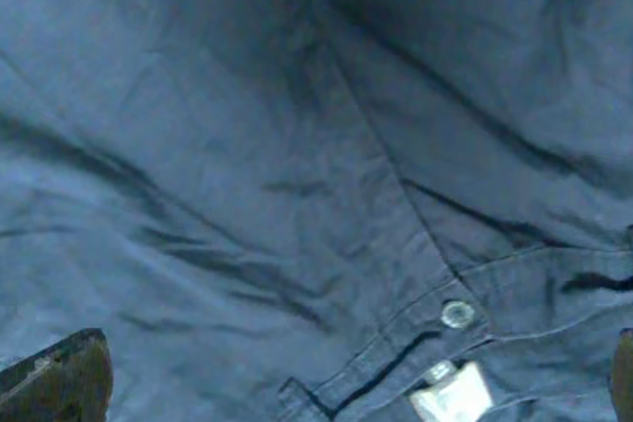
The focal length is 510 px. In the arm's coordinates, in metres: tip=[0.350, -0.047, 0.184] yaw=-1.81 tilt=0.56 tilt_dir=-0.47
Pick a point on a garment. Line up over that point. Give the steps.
Garment: at (262, 129)
Spot straight below the gripper: (310, 284)
Offset right in the image ~ -0.029 m
Offset up in the image ~ 0.088 m
Image right, in the arm's axes = (cos(yaw), sin(yaw)) = (cos(-1.81), sin(-1.81)) = (-0.237, -0.972)
Image up, in the arm's axes = (-sin(yaw), cos(yaw)) = (0.972, -0.237)
Move = offset right * image right + offset up * image up = -0.029 * (-0.237, -0.972) + 0.088 * (0.972, -0.237) = (0.092, 0.007) m
New position = tip + move = (0.350, -0.047) + (0.092, 0.007) = (0.442, -0.040) m
Length of the move = sqrt(0.092**2 + 0.007**2) = 0.092 m
Lined up before moving (within 0.02 m)? 0.092 >= 0.02, so no
